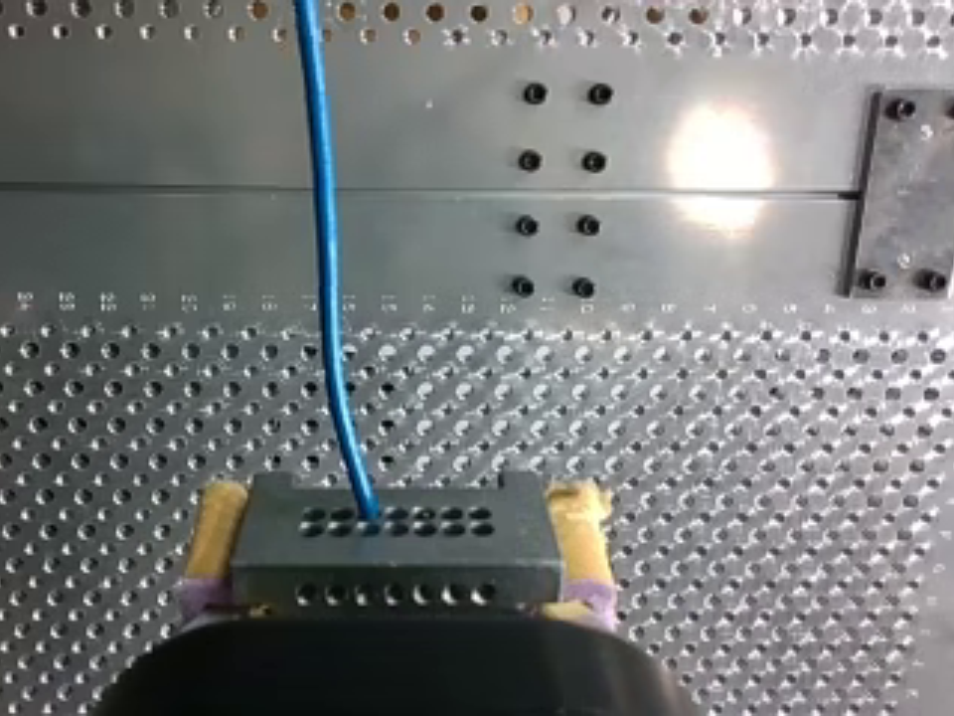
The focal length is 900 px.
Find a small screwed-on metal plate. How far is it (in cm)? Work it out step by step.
Position in the image: (925, 129)
Edges: (902, 297), (931, 90)
Size in pixels = sqrt((931 - 902)**2 + (297 - 90)**2) = 209 px
Physical size ~ 9.7 cm
Depth = focal length * physical size / size in pixels = 900 * 9.7 / 209 = 41.8 cm
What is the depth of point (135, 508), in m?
0.478
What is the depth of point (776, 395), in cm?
46.5
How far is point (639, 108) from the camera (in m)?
0.422
